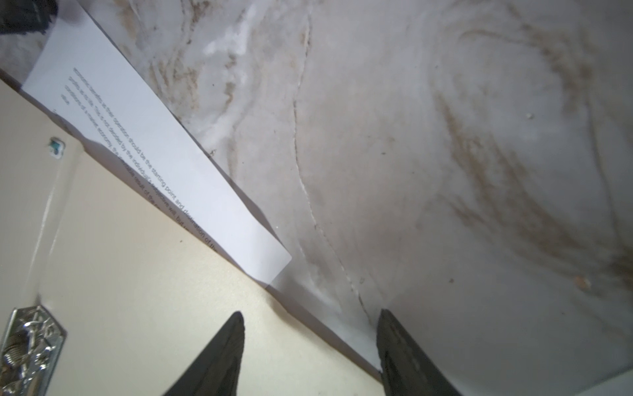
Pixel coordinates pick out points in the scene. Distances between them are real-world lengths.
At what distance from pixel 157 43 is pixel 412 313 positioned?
0.184 meters

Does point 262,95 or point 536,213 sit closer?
point 536,213

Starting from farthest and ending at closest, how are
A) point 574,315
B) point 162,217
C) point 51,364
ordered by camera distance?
point 51,364 → point 162,217 → point 574,315

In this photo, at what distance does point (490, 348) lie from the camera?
86mm

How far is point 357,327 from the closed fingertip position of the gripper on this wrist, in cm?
2.2

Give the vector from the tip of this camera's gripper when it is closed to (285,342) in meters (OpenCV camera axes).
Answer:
(-0.012, 0.016, 0.013)

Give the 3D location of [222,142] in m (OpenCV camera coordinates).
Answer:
(-0.047, -0.026, 0.115)

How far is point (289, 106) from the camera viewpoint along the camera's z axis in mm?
105

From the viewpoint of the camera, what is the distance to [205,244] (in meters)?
0.119

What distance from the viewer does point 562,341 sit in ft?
0.264

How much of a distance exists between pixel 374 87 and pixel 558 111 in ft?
0.214

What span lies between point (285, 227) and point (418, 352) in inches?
2.66

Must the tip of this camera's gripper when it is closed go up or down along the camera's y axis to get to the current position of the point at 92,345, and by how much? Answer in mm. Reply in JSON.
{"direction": "down", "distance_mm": 39}

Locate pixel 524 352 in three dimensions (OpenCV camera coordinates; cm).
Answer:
(8.0, 5.5, 8.4)

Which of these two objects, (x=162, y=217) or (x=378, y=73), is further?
(x=162, y=217)

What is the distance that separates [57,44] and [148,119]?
0.299 feet

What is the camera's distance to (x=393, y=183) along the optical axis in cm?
9.4

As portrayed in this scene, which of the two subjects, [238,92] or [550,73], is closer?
[550,73]

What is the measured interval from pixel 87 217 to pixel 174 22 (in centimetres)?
12.2

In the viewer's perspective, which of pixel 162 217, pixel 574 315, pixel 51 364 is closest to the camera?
pixel 574 315

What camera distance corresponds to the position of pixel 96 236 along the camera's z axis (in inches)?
5.45

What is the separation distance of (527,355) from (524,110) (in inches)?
3.38

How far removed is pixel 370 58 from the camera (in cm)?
9.5

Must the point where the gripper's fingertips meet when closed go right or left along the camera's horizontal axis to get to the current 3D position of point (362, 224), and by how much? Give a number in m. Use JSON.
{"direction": "right", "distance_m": 0.023}

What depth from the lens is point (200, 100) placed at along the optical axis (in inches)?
4.65

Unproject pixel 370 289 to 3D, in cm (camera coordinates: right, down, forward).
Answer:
(2.6, 3.8, 9.8)

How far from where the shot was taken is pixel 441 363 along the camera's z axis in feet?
0.298
